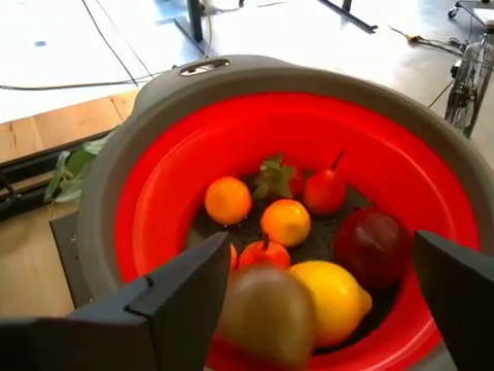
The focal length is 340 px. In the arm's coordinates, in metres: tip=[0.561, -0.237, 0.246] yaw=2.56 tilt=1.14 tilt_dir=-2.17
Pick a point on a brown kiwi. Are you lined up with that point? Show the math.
Brown kiwi: pixel (266, 310)
Where the gripper would land if lowered straight down: (314, 315)
Gap right in the picture ≈ -0.021 m
Gap up in the picture ≈ -0.002 m
Picture right, in the arm's axes = (cos(yaw), sin(yaw)) = (cos(2.56), sin(2.56)) = (-0.836, 0.549)
Picture up, in the arm's axes = (-sin(yaw), cos(yaw)) = (-0.549, -0.836)
Move = gap right × picture right + gap up × picture up = -0.021 × (-0.836, 0.549) + (-0.002) × (-0.549, -0.836) = (0.019, -0.010) m
Goal = tip + move = (0.561, -0.237) + (0.019, -0.010) = (0.580, -0.247) m
Length of the move = √(0.019² + (-0.010)²) = 0.021 m
Lined up (within 0.02 m)? 0.021 ≥ 0.02, so no
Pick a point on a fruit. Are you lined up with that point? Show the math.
Fruit: pixel (287, 222)
Where the gripper would land if lowered straight down: (314, 315)
Gap right in the picture ≈ -0.012 m
Gap up in the picture ≈ 0.066 m
Picture right, in the arm's axes = (cos(yaw), sin(yaw)) = (cos(2.56), sin(2.56)) = (-0.836, 0.549)
Picture up, in the arm's axes = (-sin(yaw), cos(yaw)) = (-0.549, -0.836)
Move = gap right × picture right + gap up × picture up = -0.012 × (-0.836, 0.549) + 0.066 × (-0.549, -0.836) = (-0.026, -0.062) m
Goal = tip + move = (0.561, -0.237) + (-0.026, -0.062) = (0.535, -0.299) m
Length of the move = √((-0.026)² + (-0.062)²) = 0.067 m
Lined up (within 0.02 m)? 0.067 ≥ 0.02, so no
